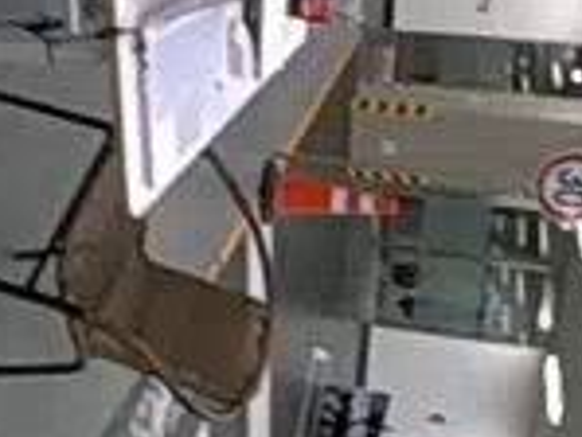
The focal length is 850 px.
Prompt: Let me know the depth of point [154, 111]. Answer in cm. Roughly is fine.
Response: 118 cm.

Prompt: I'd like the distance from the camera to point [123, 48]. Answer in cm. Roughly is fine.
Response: It's 106 cm away.

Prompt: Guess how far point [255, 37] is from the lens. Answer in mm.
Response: Looks like 1690 mm.

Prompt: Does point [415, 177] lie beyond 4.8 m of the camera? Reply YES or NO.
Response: YES

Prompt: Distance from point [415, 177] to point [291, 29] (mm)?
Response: About 6578 mm apart.

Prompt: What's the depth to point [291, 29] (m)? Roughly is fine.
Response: Roughly 2.04 m.

